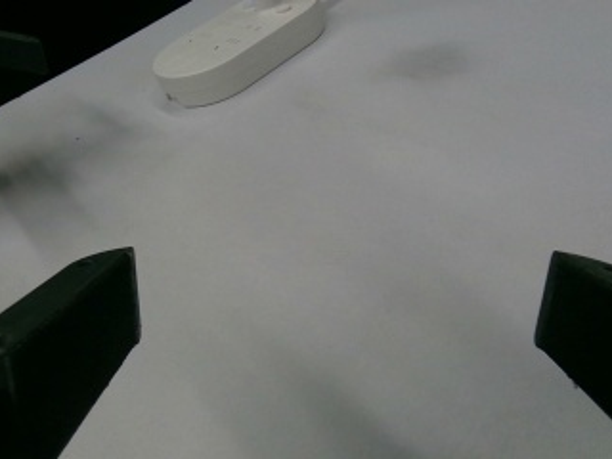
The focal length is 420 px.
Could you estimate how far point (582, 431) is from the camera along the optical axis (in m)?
0.138

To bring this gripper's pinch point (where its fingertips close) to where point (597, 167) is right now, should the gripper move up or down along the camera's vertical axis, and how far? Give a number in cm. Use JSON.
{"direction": "up", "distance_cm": 3.7}

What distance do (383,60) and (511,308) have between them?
0.235m

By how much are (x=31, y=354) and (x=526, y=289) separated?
0.177m

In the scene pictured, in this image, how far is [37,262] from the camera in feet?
0.883

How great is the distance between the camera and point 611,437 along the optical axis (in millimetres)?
135

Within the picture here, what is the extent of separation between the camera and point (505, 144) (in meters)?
0.236

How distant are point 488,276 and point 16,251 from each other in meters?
0.300

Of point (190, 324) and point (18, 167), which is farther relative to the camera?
point (18, 167)

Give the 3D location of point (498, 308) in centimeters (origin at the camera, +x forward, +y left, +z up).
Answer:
(17.3, -7.9, -3.3)

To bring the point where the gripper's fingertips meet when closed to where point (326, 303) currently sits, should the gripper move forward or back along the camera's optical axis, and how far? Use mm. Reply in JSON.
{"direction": "forward", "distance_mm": 83}

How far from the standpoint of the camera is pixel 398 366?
16.8 centimetres

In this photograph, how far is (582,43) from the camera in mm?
282

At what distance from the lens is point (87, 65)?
1.665 ft

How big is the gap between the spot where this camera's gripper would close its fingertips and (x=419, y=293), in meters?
0.090

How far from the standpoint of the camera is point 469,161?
0.768 ft

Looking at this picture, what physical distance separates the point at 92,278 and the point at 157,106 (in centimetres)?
34.3

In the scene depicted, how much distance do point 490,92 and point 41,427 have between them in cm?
28.9

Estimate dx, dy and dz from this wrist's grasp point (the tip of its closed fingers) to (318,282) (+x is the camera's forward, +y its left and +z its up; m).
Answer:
(0.092, 0.000, -0.019)

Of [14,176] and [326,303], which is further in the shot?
[14,176]

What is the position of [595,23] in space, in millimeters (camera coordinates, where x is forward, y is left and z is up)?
(292, -201, 143)

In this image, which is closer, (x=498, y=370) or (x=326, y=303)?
(x=498, y=370)

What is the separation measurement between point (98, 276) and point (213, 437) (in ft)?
0.381

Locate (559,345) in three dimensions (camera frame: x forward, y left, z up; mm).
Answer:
(88, -53, -24)

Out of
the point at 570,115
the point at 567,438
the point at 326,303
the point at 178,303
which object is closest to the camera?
the point at 567,438

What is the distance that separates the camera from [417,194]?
0.228m

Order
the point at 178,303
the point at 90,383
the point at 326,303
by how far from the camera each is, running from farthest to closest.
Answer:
the point at 178,303
the point at 326,303
the point at 90,383
